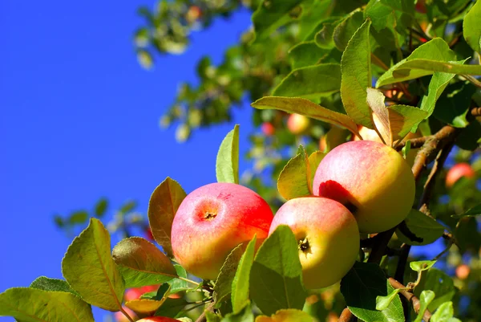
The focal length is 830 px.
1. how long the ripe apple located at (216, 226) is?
2.7 inches.
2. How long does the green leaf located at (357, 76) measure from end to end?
2.8 inches.
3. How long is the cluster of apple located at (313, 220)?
6.4 inches.
